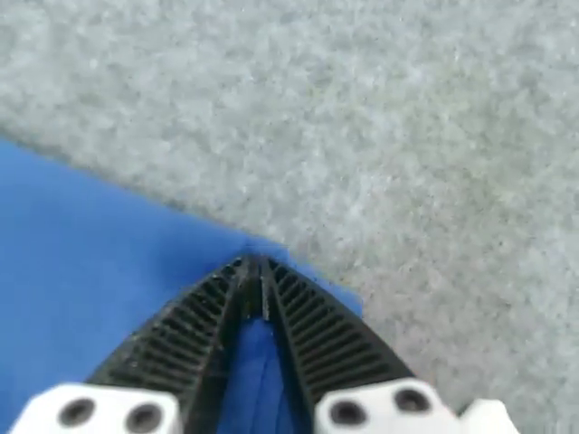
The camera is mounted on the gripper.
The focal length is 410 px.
Between point x=356, y=89 and point x=354, y=392, the object deeper in the scene is point x=356, y=89.
The image puts point x=183, y=125 at a depth of 118 millimetres.
From where the picture was taken, point x=297, y=183 is about 127 millimetres away.
The real-world distance between point x=297, y=183 and point x=183, y=125 is approximately 38 millimetres.
The distance separating point x=356, y=89 and point x=354, y=392 is roughly 90 millimetres.
The depth of point x=363, y=99 is 131 millimetres.
The difference in camera distance, point x=413, y=355 minus point x=109, y=342, is 29 millimetres.
